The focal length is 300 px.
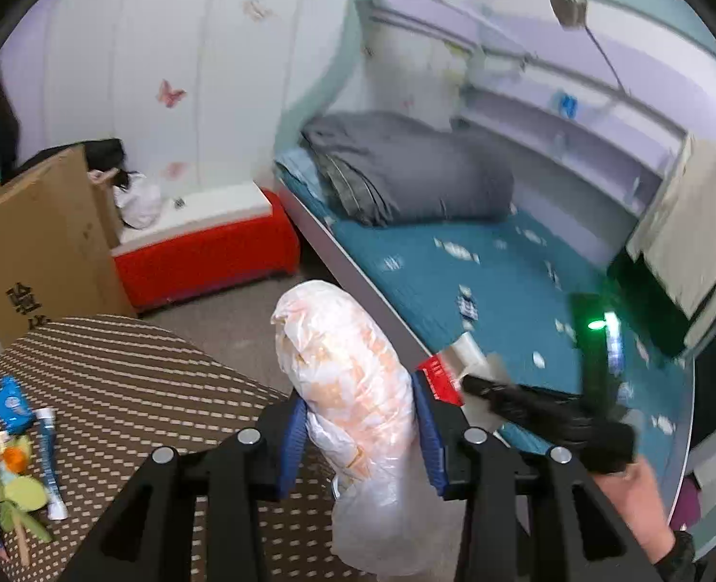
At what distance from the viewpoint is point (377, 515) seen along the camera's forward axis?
8.5 cm

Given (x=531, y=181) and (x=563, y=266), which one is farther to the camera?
(x=531, y=181)

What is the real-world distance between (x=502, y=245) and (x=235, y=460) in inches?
48.99

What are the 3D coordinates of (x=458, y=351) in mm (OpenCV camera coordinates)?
(101, 60, 278)

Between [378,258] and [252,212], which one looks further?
[252,212]

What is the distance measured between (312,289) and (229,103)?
4.404ft

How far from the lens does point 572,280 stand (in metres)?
1.008

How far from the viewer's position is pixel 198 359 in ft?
0.783

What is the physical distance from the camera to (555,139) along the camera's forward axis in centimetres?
109.1

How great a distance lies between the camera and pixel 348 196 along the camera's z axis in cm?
93.8

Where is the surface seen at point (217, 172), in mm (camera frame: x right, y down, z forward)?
(-666, -571, 1203)

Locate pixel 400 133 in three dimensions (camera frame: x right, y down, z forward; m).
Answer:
(0.186, -0.698, 1.160)

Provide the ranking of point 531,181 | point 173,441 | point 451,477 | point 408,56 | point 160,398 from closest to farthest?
point 451,477
point 173,441
point 160,398
point 408,56
point 531,181

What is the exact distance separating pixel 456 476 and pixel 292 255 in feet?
4.298

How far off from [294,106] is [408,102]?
671 mm

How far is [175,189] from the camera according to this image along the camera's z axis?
3.706 feet

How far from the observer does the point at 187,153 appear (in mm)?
1059

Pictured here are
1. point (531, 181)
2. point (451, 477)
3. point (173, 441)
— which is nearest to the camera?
point (451, 477)

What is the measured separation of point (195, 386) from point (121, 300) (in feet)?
3.060

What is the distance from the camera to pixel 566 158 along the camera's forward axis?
1.109m

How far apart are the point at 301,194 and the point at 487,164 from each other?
81.5cm

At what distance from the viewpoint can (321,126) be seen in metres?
1.176

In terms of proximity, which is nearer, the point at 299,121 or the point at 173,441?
the point at 173,441
